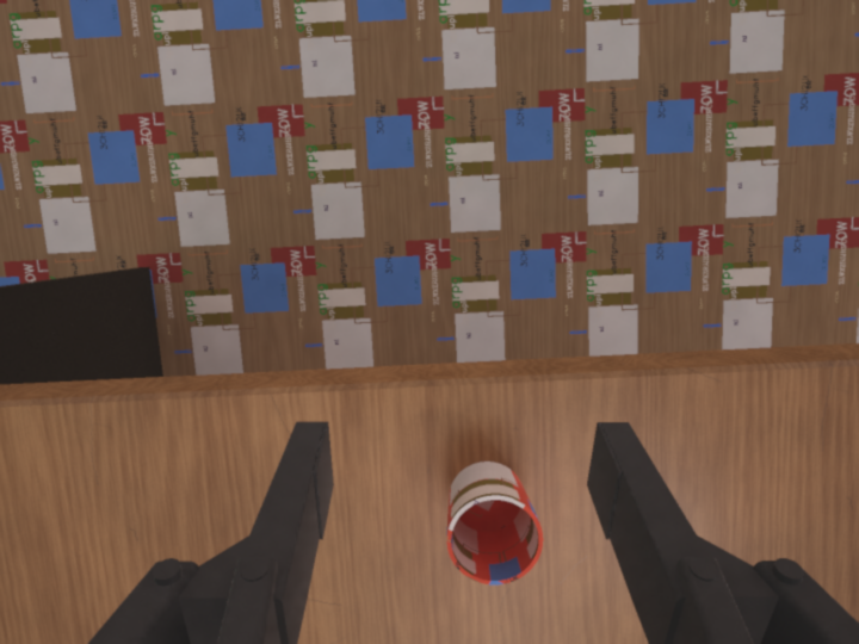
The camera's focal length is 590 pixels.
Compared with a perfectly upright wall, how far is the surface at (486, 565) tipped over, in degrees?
about 2°
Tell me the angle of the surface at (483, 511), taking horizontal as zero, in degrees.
about 0°
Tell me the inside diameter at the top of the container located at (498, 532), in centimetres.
about 2.8 centimeters
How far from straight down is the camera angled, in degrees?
about 9°
